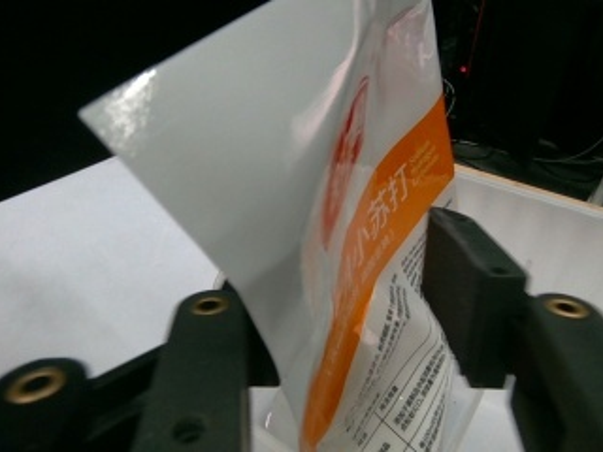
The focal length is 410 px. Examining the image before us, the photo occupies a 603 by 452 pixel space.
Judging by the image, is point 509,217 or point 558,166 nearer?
point 509,217

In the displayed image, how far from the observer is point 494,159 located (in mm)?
1749

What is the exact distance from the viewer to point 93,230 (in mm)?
333

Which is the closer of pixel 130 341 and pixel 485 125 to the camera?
pixel 130 341

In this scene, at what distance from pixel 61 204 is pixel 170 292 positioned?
16.6cm

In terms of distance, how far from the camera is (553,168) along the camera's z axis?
169.8 cm

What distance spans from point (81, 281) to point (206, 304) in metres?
0.250

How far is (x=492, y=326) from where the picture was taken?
7.3 cm

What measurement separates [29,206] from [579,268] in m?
0.409

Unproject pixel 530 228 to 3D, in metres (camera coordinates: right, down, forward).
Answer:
(0.109, 0.001, 0.188)

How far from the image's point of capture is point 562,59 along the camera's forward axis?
3.901 ft

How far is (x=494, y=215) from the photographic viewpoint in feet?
0.641

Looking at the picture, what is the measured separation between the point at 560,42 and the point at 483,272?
1.458 m

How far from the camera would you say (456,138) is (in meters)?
1.835

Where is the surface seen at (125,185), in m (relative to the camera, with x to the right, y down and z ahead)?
(-0.162, -0.037, 0.388)

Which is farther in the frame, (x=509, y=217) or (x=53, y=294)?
(x=53, y=294)

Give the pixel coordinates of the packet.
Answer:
(306, 170)

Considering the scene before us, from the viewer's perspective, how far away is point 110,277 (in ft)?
0.945
